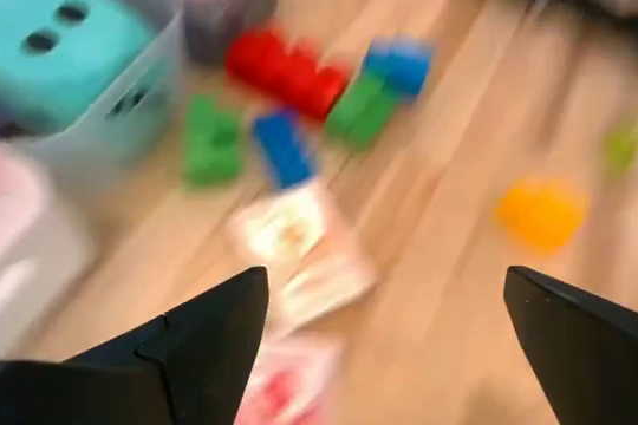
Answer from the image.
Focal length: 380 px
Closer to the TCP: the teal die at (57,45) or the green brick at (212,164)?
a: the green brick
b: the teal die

a

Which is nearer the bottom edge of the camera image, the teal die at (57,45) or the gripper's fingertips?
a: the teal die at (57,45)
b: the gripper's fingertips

b

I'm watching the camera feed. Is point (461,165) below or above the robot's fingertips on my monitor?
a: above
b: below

a

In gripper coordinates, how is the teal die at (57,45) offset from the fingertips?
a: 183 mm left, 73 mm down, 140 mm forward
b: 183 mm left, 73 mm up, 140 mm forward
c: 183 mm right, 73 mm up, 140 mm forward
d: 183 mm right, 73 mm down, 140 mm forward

b

